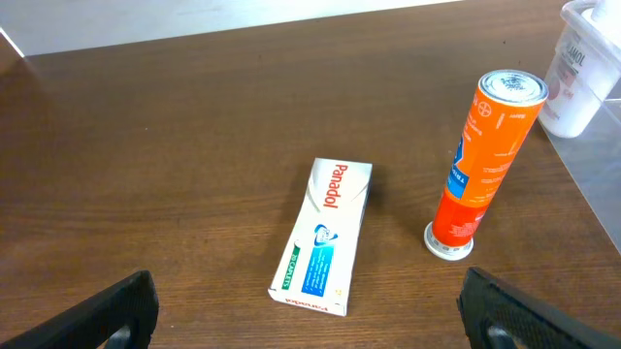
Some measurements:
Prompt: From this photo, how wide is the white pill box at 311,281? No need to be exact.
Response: 46 mm

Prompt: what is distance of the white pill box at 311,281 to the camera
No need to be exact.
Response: 203 mm

